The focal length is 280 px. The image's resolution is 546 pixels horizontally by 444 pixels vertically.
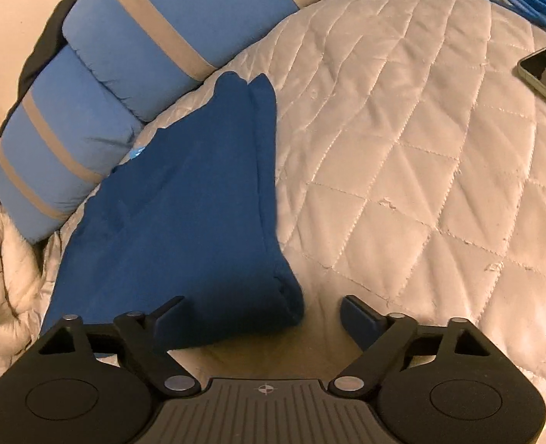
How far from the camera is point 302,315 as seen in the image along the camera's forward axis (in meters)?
0.159

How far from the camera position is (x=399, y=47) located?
0.680 ft

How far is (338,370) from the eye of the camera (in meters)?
0.136

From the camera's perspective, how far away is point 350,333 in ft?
0.390

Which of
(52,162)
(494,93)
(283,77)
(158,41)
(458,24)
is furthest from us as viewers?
(52,162)

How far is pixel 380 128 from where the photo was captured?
184 millimetres

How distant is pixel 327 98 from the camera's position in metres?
0.235

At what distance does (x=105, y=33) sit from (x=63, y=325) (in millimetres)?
526

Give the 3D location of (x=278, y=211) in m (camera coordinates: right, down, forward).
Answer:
(0.004, -0.007, 0.210)

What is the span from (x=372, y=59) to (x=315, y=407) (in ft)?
0.854

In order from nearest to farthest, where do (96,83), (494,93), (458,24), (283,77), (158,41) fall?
(494,93), (458,24), (283,77), (158,41), (96,83)

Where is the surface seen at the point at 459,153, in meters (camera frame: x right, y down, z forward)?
(0.110, -0.041, 0.142)

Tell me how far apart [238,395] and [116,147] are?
61.1 centimetres

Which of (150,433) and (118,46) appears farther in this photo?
(118,46)

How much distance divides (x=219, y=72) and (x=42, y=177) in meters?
0.518

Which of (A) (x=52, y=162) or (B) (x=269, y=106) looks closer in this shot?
(B) (x=269, y=106)

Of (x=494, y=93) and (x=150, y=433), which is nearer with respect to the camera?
(x=150, y=433)

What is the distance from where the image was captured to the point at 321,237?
0.580ft

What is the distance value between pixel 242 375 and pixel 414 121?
0.657 ft

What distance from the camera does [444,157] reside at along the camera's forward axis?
14.7cm

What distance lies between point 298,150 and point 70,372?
0.686 feet

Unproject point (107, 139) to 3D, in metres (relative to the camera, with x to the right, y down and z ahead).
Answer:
(-0.338, -0.174, 0.510)

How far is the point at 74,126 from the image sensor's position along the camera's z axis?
1.598ft
